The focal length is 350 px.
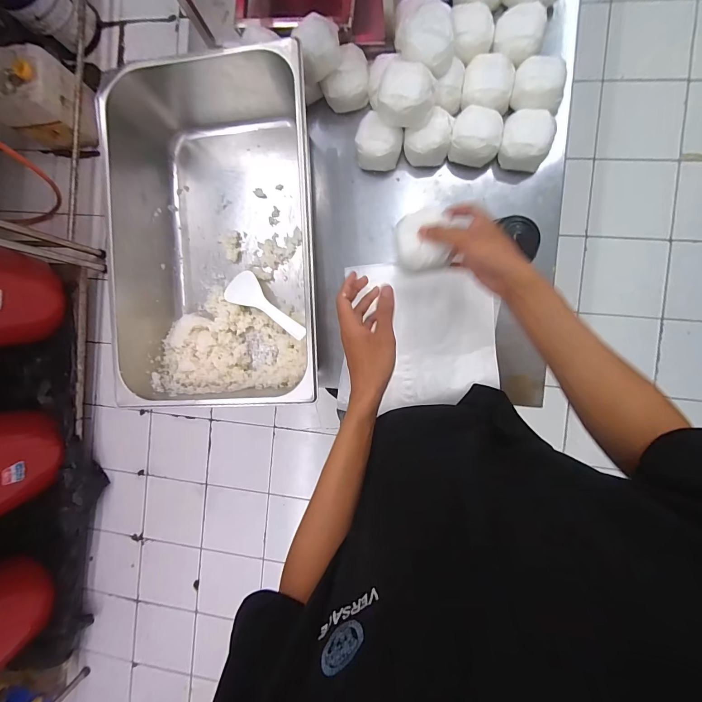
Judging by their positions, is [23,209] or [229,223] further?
[23,209]

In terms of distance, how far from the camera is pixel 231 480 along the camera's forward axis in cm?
158.4

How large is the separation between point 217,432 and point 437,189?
1.392 metres

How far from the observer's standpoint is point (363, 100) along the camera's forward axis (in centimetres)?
60.3

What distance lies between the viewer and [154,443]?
1626 mm

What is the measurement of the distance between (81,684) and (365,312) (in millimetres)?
2486

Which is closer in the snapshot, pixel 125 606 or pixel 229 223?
pixel 229 223

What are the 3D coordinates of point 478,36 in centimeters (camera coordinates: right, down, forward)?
(20.1, -49.7, 54.7)

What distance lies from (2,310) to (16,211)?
34.22 inches

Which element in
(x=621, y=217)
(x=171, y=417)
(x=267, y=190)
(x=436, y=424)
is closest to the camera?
(x=436, y=424)

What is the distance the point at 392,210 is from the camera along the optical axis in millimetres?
623

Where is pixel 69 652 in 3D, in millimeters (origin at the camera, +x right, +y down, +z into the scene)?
(-1320, 1416, 1622)

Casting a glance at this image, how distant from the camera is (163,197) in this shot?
63.7 cm

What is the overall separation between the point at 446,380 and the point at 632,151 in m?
1.408

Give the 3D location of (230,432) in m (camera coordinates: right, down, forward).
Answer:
(-0.547, 0.369, 1.563)

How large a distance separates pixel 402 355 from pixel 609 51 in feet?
5.578

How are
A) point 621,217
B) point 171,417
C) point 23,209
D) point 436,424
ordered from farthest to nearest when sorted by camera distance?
point 23,209, point 171,417, point 621,217, point 436,424

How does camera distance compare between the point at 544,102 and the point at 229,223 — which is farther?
the point at 229,223

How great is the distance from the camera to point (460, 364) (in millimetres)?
603

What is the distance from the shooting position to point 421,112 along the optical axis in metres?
0.540

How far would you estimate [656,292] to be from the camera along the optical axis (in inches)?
51.97

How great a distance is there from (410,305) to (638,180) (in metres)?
1.347

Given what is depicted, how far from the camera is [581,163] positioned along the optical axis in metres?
1.353
